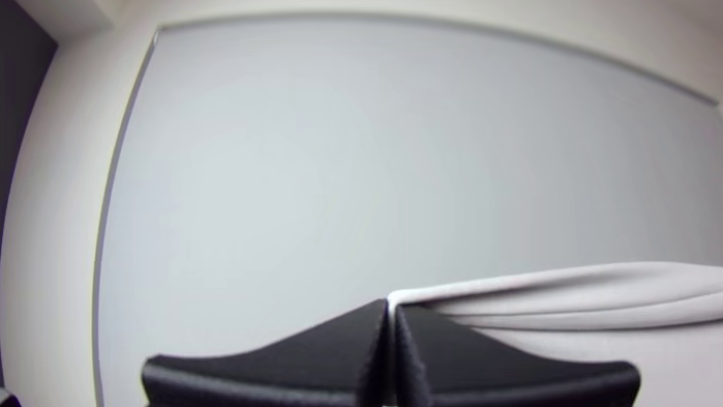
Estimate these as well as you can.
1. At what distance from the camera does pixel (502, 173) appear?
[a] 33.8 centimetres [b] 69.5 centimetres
[b]
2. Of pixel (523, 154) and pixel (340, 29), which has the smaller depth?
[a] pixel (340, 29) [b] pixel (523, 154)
[b]
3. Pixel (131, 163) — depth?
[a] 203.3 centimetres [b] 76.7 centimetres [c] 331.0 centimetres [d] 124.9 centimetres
[b]
